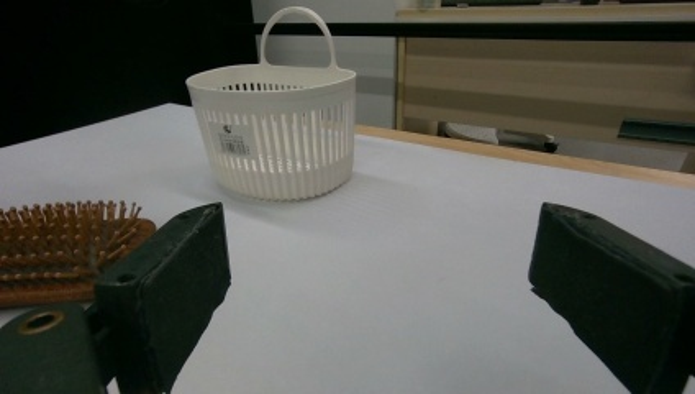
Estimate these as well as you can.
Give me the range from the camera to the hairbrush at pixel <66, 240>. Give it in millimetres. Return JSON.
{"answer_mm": 229}
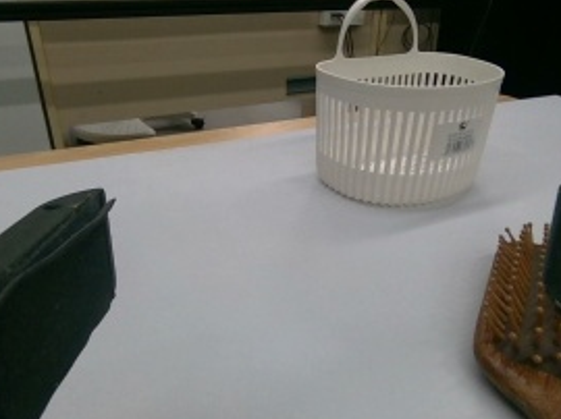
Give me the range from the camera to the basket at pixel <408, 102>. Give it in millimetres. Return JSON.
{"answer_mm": 320}
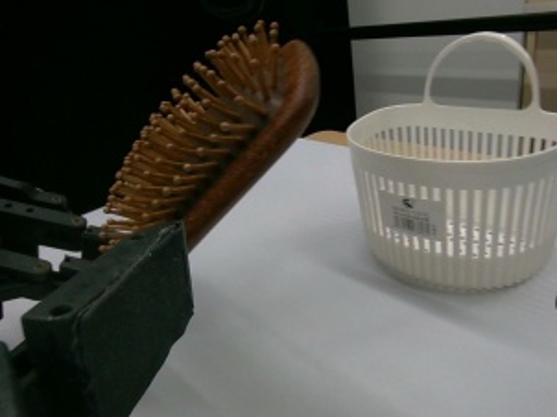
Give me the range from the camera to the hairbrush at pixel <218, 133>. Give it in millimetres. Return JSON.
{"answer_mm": 159}
